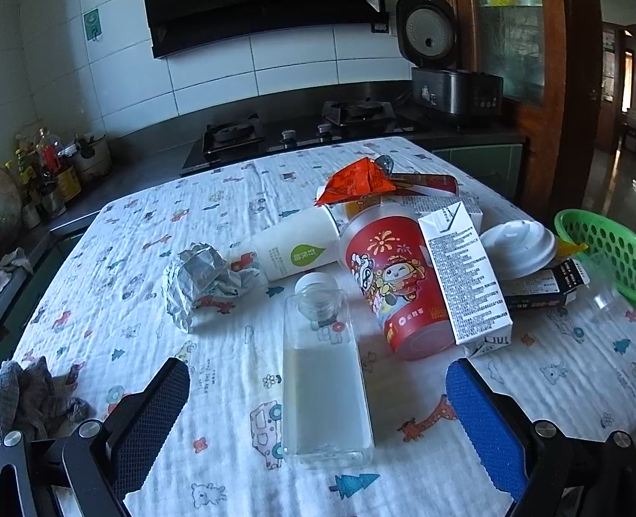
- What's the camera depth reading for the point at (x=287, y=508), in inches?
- Its depth is about 6.1 inches.
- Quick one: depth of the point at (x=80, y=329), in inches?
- Estimated at 12.4 inches.
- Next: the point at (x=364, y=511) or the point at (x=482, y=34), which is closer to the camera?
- It looks like the point at (x=364, y=511) is nearer.
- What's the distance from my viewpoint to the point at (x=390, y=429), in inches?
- The depth is 7.7 inches.
